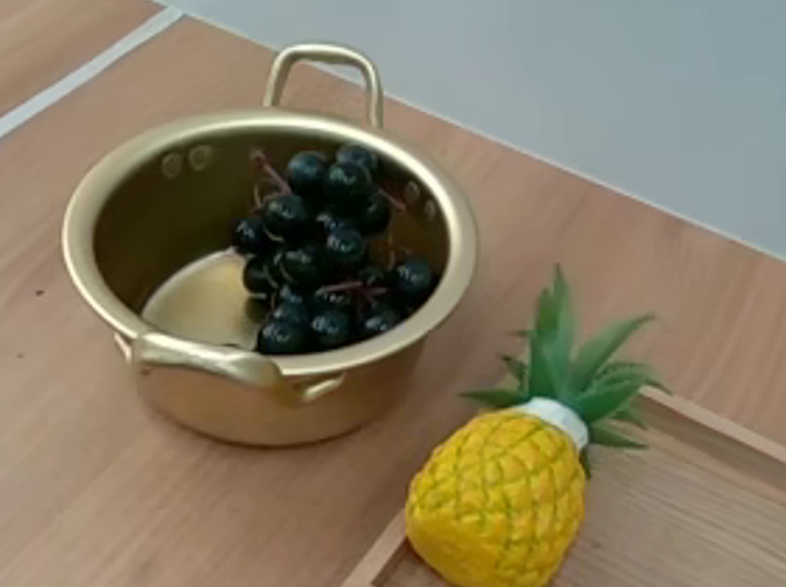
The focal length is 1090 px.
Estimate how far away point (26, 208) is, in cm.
54.1
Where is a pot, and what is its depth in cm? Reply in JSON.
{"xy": [155, 213], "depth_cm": 48.4}
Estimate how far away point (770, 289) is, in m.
0.551
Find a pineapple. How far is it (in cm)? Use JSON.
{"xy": [496, 507], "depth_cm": 36.4}
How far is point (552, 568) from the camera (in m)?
0.380
